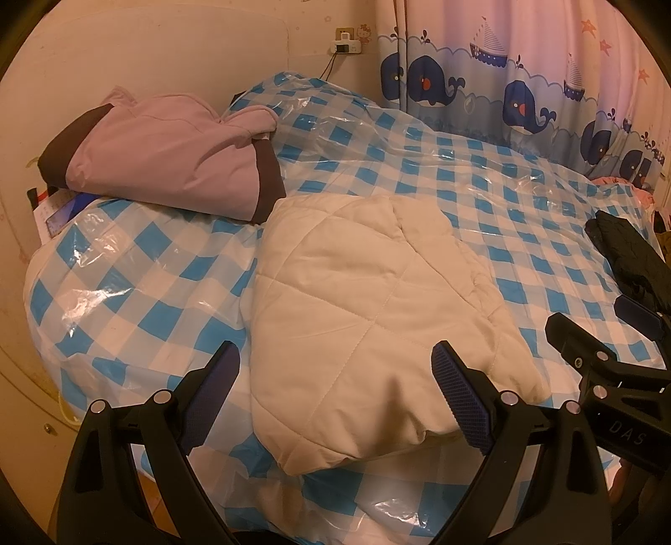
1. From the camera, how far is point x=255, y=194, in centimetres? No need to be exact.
45 centimetres
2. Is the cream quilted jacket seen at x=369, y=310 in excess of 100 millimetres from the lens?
yes
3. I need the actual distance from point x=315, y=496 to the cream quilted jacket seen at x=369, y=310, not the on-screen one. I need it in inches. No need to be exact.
7 inches
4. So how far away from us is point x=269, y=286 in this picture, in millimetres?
216 millimetres
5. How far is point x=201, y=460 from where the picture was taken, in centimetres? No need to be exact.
17 centimetres
